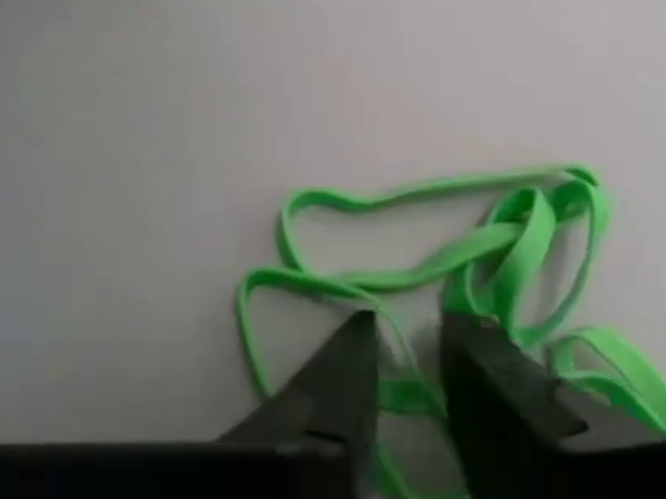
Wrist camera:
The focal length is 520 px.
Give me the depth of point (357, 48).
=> 12.8 centimetres
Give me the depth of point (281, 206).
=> 11.4 centimetres
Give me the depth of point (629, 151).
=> 12.8 centimetres
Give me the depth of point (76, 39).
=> 12.1 centimetres
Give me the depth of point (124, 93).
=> 11.8 centimetres
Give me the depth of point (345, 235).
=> 11.4 centimetres
